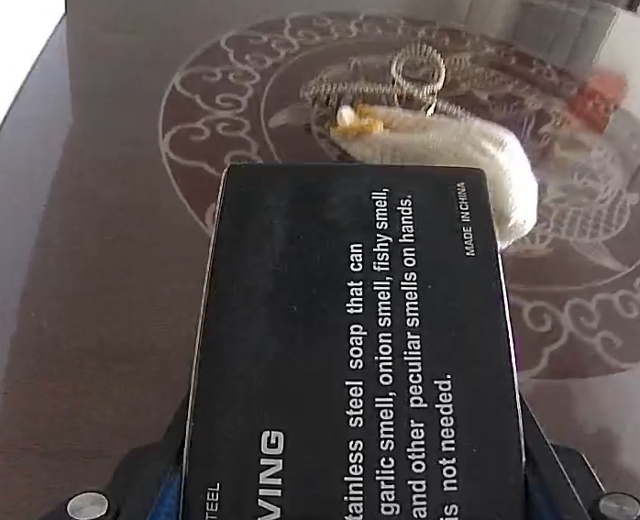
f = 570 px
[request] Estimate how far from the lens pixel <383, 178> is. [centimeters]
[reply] 14
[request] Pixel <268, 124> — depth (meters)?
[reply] 0.31
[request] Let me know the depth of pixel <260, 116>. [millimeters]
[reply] 316
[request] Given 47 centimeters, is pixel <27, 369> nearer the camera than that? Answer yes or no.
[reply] yes
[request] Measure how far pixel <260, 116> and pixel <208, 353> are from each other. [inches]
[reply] 9
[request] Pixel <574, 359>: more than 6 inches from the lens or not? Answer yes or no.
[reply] yes
